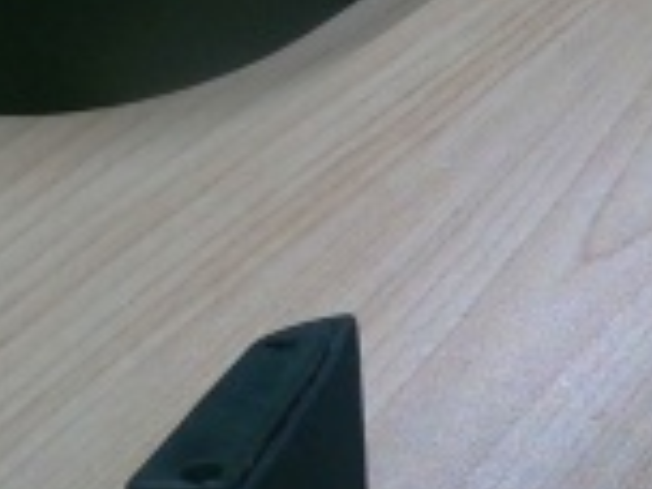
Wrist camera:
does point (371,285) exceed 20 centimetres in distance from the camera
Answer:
No
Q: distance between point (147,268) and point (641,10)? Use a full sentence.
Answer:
The segment joining point (147,268) and point (641,10) has a length of 12.2 centimetres.
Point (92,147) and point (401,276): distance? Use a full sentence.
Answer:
The vector from point (92,147) to point (401,276) has a length of 7.9 centimetres.
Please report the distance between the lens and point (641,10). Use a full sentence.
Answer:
The distance from the camera to point (641,10) comes out to 21.0 centimetres.
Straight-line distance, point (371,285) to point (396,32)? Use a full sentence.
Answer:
In the real scene, point (371,285) and point (396,32) are separated by 7.6 centimetres, point to point.
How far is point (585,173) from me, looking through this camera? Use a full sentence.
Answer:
From where the picture was taken, point (585,173) is about 17.8 centimetres away.
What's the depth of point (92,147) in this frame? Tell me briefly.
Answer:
Point (92,147) sits 21.4 centimetres from the camera.
